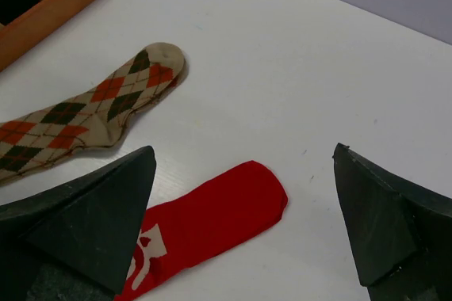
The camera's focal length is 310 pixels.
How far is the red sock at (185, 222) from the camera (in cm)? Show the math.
Real span ≈ 7.8 cm
Opposite edges: (174, 200), (205, 260)
Apparent span = √((205 - 174)² + (260 - 200)²) = 68 px
Depth = focal length × real span / apparent span = 310 × 7.8 / 68 = 35.6 cm
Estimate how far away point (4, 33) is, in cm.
41.7
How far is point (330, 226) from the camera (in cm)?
38.6
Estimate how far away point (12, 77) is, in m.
0.439
